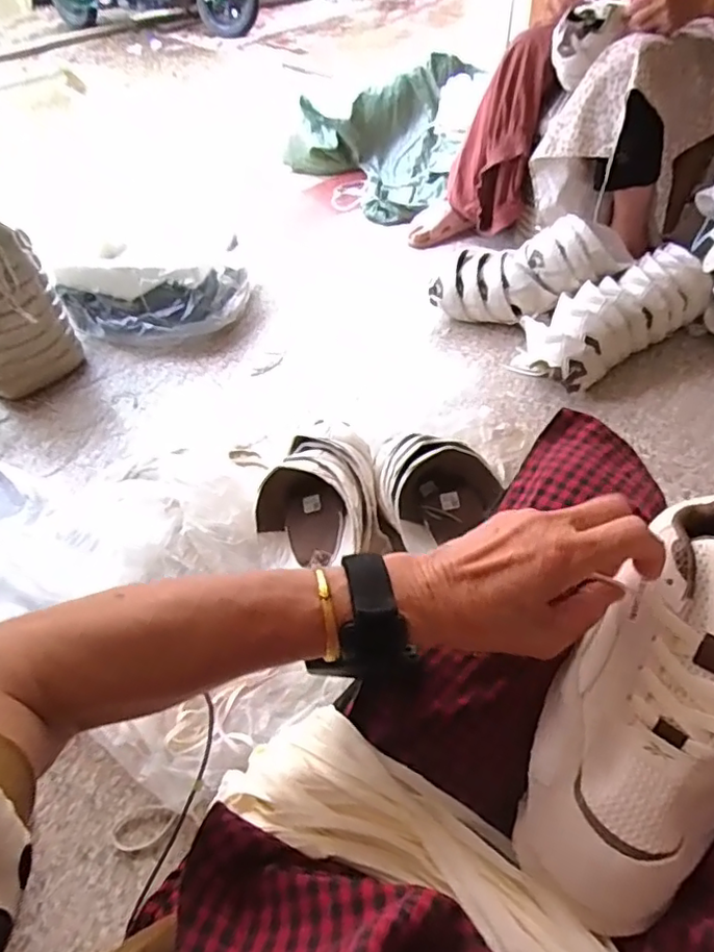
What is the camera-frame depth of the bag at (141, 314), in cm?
133.0
